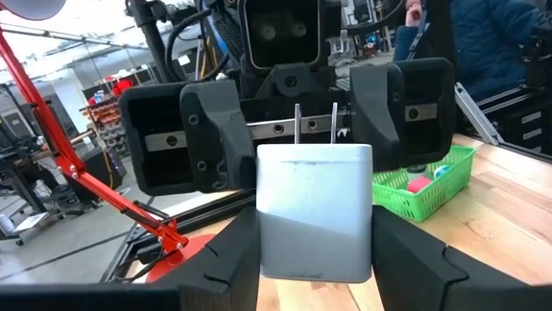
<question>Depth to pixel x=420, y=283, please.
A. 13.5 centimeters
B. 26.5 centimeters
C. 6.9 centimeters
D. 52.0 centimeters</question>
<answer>C</answer>
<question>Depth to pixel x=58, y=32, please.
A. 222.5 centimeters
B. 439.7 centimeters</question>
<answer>B</answer>
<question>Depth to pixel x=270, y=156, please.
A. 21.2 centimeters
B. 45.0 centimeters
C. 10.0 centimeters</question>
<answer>C</answer>
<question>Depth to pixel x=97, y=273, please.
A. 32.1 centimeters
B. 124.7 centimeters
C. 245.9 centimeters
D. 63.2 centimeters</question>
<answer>C</answer>
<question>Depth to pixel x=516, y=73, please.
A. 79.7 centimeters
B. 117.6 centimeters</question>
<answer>B</answer>
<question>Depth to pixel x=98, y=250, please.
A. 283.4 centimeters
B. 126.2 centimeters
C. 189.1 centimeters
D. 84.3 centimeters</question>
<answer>A</answer>
